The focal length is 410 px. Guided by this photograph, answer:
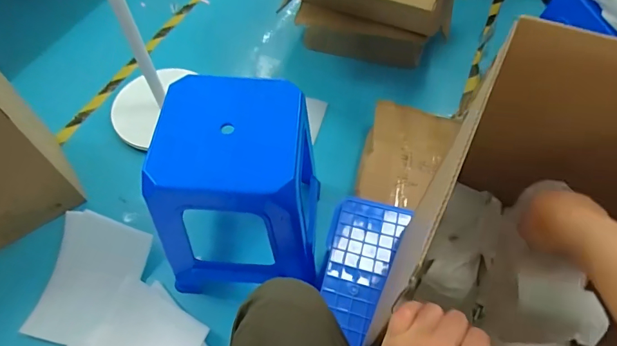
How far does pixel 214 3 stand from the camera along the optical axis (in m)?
1.74

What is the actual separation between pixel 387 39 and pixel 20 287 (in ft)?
4.29

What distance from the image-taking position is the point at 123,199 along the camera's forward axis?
1240mm

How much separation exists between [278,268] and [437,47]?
964 millimetres

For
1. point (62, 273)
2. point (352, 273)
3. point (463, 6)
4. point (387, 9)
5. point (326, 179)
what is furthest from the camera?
point (463, 6)

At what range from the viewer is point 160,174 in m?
0.78

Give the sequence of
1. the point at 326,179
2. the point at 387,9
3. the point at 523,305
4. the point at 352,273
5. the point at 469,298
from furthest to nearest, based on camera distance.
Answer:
the point at 326,179, the point at 387,9, the point at 352,273, the point at 469,298, the point at 523,305

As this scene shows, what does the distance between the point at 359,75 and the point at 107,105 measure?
873 mm

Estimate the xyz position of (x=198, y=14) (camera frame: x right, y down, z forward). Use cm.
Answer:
(-45.0, -65.0, 167.9)

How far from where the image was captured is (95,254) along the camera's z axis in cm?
116.8

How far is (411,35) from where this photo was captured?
1.31m

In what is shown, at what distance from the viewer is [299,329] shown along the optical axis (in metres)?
0.49

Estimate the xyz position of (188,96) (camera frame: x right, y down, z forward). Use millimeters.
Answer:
(-240, -153, 820)

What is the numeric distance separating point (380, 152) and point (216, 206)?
0.47m

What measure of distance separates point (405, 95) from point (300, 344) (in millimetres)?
1118

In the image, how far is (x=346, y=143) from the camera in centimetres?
140.1

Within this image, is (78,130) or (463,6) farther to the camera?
(463,6)

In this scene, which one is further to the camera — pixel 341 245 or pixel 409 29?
pixel 409 29

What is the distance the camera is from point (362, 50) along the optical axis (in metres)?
1.45

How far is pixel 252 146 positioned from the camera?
0.95 m

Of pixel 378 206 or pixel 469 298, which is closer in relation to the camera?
pixel 469 298

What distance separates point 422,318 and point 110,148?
1.20 metres

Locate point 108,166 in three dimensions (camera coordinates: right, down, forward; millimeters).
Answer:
(-623, -21, 1276)
